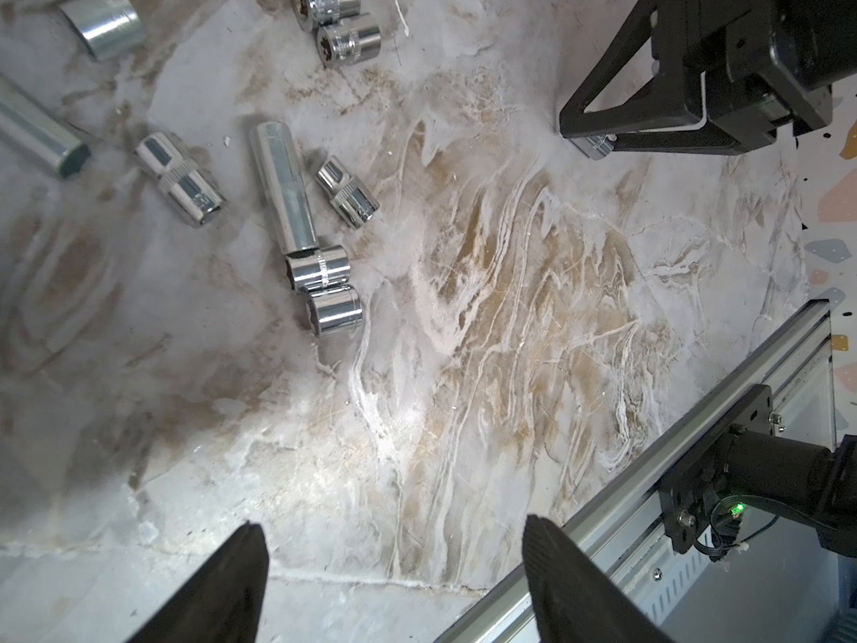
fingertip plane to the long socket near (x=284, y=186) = 93 mm.
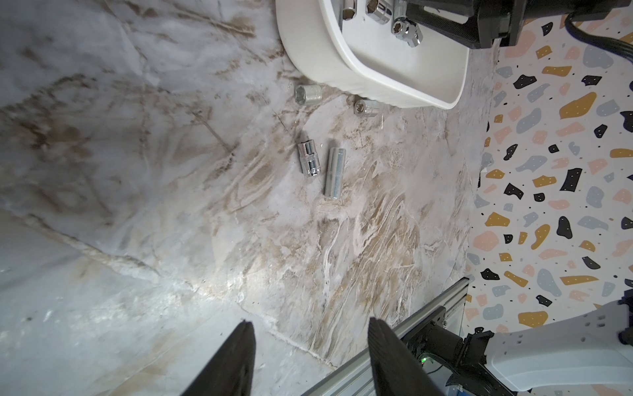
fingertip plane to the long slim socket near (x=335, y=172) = 148 mm.
